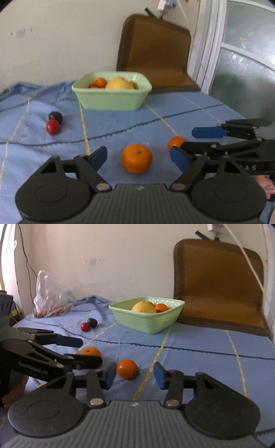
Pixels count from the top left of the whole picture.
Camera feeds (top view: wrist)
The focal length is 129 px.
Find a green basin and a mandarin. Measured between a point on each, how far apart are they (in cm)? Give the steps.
Green basin: at (110, 101), depth ≈ 25.2 cm
Mandarin: at (137, 158), depth ≈ 13.9 cm
Offset across the image ≈ 9.7 cm
Depth offset = 25.2 − 13.9 = 11.3 cm
Straight-line distance = √(offset across the image² + depth offset²) = √(9.7² + 11.3²) = 14.9 cm
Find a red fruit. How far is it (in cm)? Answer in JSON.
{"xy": [53, 127], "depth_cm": 17.4}
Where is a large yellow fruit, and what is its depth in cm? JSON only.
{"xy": [119, 83], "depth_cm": 25.2}
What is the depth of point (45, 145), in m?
0.16
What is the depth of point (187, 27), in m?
0.48
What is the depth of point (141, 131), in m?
0.22
